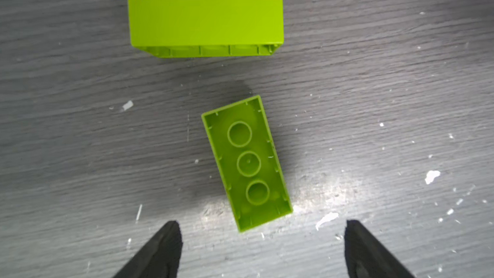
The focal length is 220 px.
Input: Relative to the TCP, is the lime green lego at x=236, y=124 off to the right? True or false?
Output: False.
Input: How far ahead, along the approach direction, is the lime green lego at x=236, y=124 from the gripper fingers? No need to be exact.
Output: About 0.04 metres.
